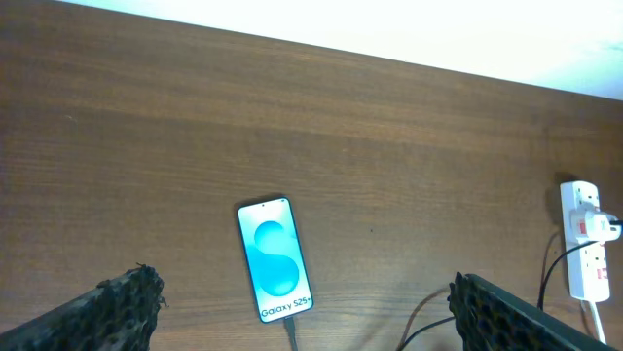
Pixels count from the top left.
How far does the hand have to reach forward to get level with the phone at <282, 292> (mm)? 246 millimetres
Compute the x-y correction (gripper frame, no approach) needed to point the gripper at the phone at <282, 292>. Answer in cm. 4.0 centimetres left and 25.8 centimetres down
